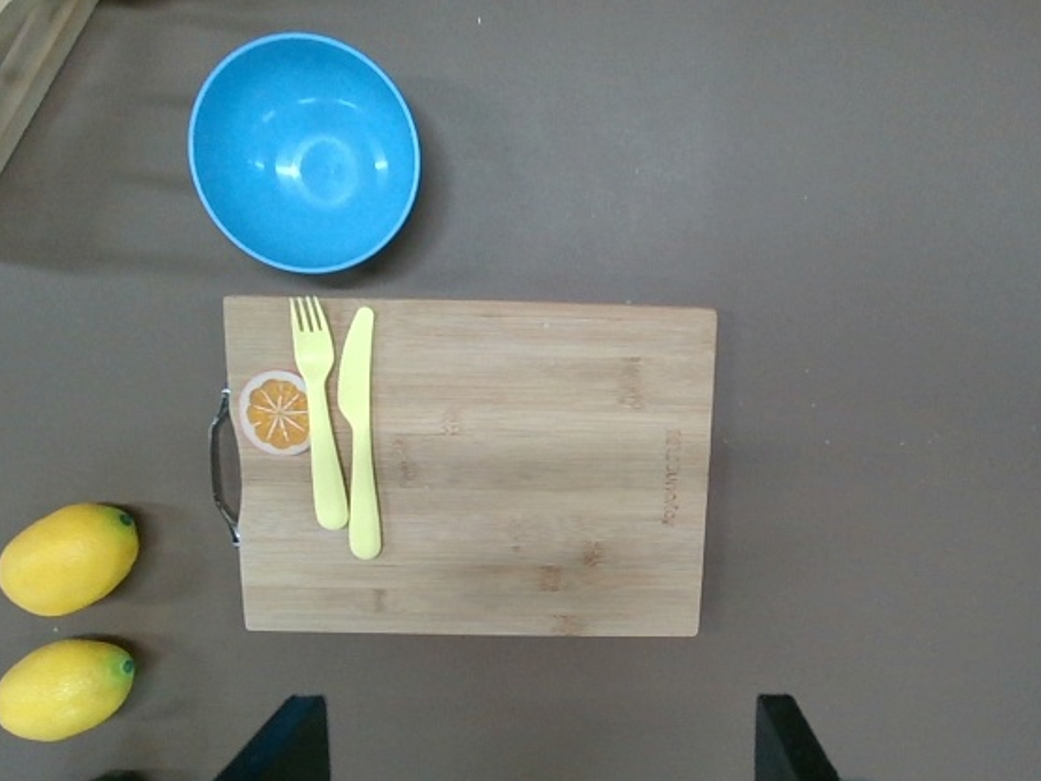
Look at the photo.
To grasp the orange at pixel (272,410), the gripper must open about 0.044 metres.
